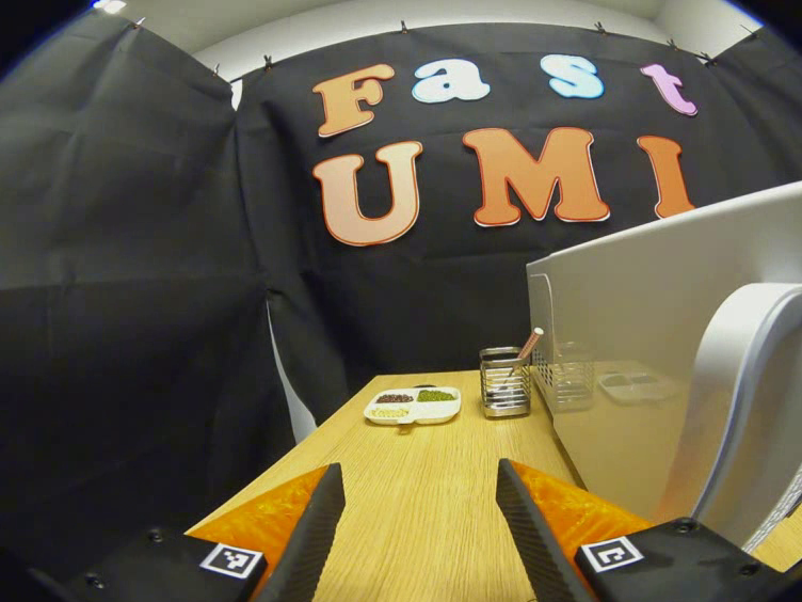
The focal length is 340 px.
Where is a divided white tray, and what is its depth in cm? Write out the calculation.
Location: (421, 410)
Endpoints: (366, 407), (459, 404)
Size in pixels = √((459 − 366)² + (407 − 404)²) = 93 px
True size ≈ 15.9 cm
Distance from the camera = focal length × true size / size in pixels = 340 × 15.9 / 93 = 58.1 cm
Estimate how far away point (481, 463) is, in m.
0.362
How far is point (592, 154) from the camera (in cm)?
73.8
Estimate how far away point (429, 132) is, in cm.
81.4
